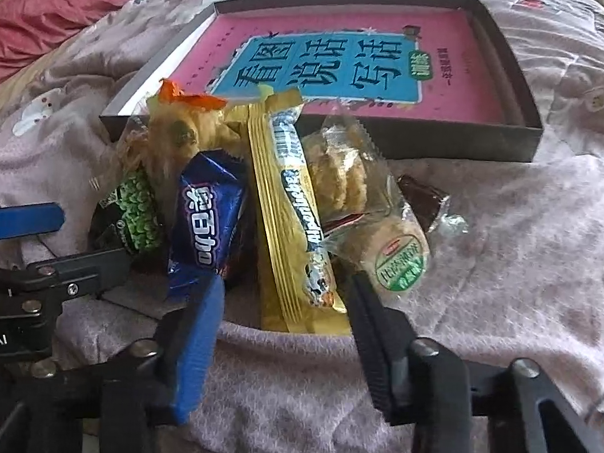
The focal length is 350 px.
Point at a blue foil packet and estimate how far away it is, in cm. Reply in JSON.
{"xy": [212, 183], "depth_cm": 14.9}
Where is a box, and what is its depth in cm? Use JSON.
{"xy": [425, 67], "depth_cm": 25.4}
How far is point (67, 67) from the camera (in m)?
0.359
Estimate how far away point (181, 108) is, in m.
0.159
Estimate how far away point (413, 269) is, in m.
0.147
